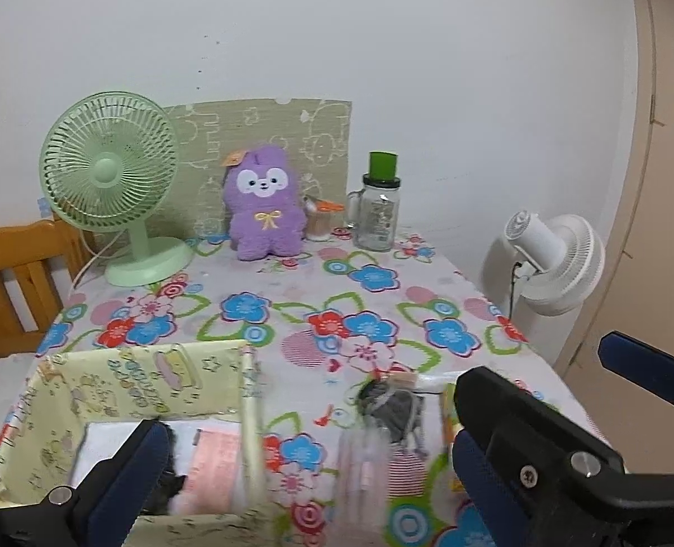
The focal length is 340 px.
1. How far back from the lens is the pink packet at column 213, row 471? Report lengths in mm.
231 mm
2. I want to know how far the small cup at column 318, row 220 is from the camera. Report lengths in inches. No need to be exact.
27 in
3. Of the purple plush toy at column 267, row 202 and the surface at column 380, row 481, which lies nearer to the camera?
The surface at column 380, row 481
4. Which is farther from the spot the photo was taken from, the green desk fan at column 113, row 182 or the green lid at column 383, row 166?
The green lid
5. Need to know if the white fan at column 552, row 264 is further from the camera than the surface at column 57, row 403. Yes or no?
Yes
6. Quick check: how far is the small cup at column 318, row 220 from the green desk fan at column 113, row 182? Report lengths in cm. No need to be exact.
39 cm
